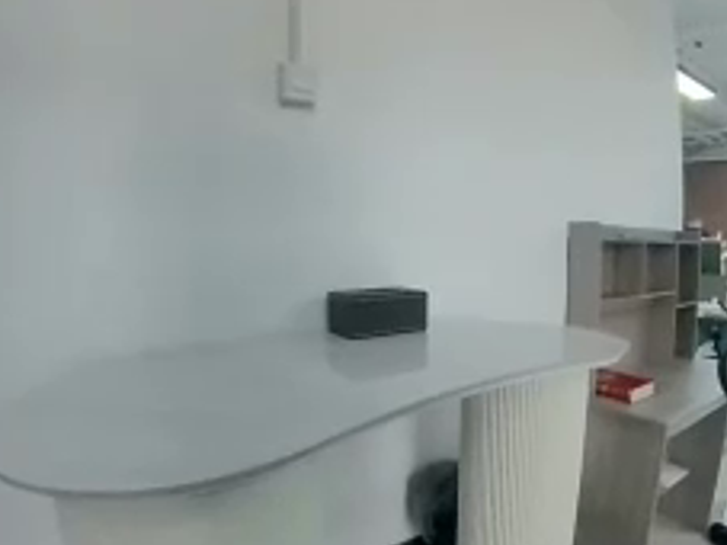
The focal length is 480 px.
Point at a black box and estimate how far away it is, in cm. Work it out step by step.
Location: (363, 315)
Opposite edges: (328, 314), (424, 314)
Span in the image = 424 - 328 = 96 px
Actual span ≈ 22.7 cm
Depth = focal length × actual span / span in the image = 480 × 22.7 / 96 = 113.5 cm
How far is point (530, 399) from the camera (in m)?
0.97
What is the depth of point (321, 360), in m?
0.90
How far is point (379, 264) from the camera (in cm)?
124.8
